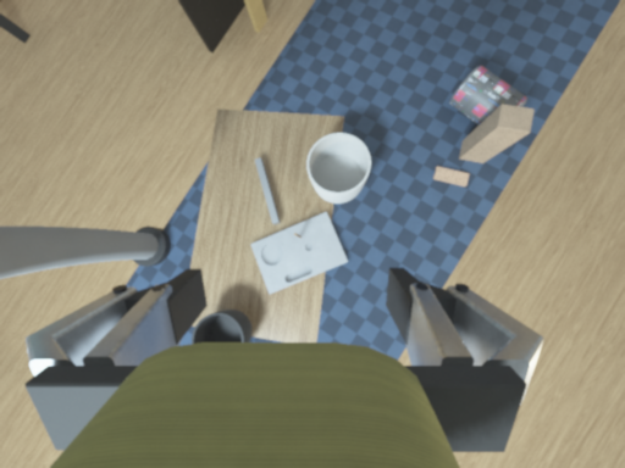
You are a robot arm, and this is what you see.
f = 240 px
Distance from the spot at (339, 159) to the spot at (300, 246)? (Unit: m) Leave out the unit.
0.208
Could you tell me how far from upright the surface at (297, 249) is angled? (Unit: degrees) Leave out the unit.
90
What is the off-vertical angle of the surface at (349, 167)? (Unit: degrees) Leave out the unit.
89
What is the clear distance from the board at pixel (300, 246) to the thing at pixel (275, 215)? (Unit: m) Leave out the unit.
0.018
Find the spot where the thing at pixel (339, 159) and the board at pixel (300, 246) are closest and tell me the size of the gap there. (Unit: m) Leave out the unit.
0.023
